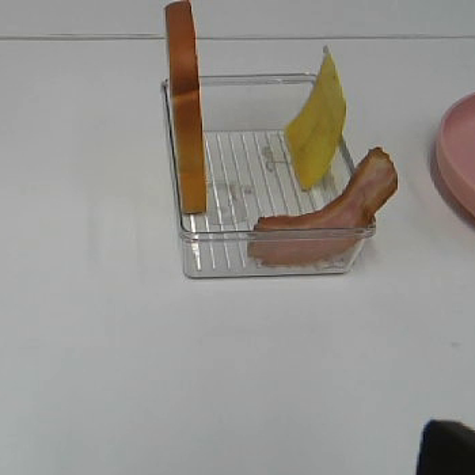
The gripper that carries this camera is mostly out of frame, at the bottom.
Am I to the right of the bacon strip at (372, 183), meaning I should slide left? No
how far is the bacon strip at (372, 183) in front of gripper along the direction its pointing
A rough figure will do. 14 in
